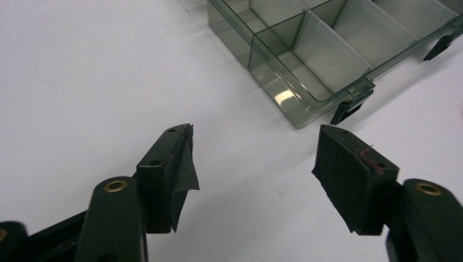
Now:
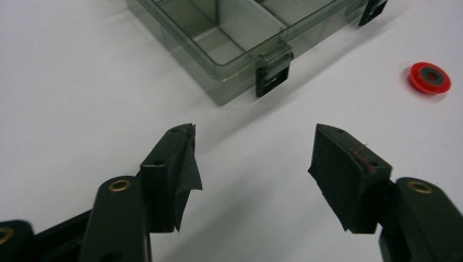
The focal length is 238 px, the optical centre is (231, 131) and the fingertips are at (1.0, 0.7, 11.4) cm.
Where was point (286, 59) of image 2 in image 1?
[367, 95]
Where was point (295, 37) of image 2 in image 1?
[377, 76]
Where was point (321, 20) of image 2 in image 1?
[399, 61]
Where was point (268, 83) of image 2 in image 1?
[345, 114]
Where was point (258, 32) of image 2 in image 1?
[339, 65]
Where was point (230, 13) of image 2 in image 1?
[310, 43]
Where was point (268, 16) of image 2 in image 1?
[356, 55]
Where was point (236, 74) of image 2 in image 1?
[326, 107]
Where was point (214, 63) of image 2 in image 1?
[313, 98]
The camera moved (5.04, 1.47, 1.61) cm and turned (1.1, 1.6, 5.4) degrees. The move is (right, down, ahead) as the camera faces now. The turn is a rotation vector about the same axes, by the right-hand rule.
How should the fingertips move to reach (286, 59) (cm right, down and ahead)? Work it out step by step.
In image 1: (367, 95)
Lens distortion: small
Corrected for the turn = (367, 95) rotated by (-1.1, -1.6, -5.4) degrees = (354, 88)
Shift in x = 354 − 286 = 68 px
Pixels from centre = 354 − 231 = 123 px
Depth = (focal length × move right − pixels from centre × move ahead) ÷ shift = (238 × 5.04 − 123 × 1.61) ÷ 68 = (1199.52 − 198.03) ÷ 68 = 1001.49 ÷ 68 = 14.7 cm
Right of the camera = (x − centre x) × depth ÷ focal length = (286 − 231) × 14.7 ÷ 238 = 3.4 cm
Down from the camera = (y − centre y) × depth ÷ focal length = (59 − 131) × 14.7 ÷ 238 = -4.4 cm
Offset = (right, down, depth) − fingertips = (3.4, -4.4, 14.7) − (1.0, 0.7, 11.4) = (2.4, -5.1, 3.3) cm
Is that point where the fingertips would close? no
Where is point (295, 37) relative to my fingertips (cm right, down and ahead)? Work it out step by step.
In image 1: (377, 76)
Lens distortion: small
Corrected for the turn = (377, 76) rotated by (-1.1, -1.6, -5.4) degrees = (362, 69)
Shift in x = 362 − 295 = 67 px
Pixels from centre = 362 − 231 = 131 px
Depth = (focal length × move right − pixels from centre × move ahead) ÷ shift = (238 × 5.04 − 131 × 1.61) ÷ 67 = (1199.52 − 210.91) ÷ 67 = 988.61 ÷ 67 = 14.8 cm
Right of the camera = (x − centre x) × depth ÷ focal length = (295 − 231) × 14.8 ÷ 238 = 4.0 cm
Down from the camera = (y − centre y) × depth ÷ focal length = (37 − 131) × 14.8 ÷ 238 = -5.8 cm
Offset = (right, down, depth) − fingertips = (4.0, -5.8, 14.8) − (1.0, 0.7, 11.4) = (3.0, -6.5, 3.4) cm
Is that point where the fingertips would close? no
